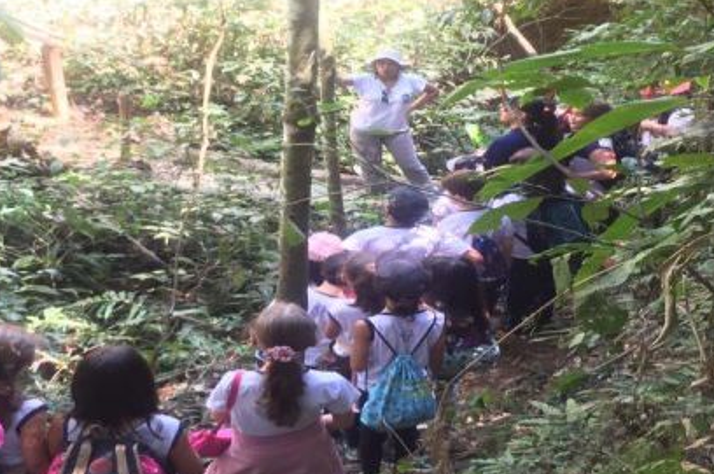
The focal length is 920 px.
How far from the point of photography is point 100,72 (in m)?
13.2

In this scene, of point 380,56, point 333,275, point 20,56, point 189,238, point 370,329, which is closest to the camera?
point 370,329

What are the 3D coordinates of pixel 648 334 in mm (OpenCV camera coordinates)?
(1013, 341, 3296)

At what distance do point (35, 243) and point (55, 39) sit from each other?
6397mm

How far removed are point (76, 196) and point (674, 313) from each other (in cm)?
615

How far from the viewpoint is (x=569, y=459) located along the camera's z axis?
3.65 metres

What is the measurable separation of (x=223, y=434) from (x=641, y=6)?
322 centimetres

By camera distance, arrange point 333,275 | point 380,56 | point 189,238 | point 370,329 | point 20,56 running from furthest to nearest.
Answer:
point 20,56 > point 380,56 > point 189,238 > point 333,275 > point 370,329

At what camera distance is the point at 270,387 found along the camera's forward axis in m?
3.56

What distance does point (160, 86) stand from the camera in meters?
13.0

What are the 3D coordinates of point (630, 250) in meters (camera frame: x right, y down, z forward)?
(0.60, 0.03, 2.08)

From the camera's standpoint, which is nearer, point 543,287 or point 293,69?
point 293,69

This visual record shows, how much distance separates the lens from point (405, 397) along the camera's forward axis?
4287mm

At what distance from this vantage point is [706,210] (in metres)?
1.83

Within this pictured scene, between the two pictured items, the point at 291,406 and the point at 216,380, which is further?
the point at 216,380

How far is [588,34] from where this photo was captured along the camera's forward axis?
285 centimetres

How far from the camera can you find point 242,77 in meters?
12.7

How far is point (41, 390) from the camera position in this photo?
4.99m

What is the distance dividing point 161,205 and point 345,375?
3.23 metres

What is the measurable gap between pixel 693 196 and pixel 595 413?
5.10 feet

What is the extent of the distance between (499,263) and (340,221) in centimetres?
122

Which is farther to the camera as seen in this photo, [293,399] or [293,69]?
[293,69]

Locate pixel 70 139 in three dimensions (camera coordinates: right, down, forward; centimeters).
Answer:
(-364, -125, 1138)
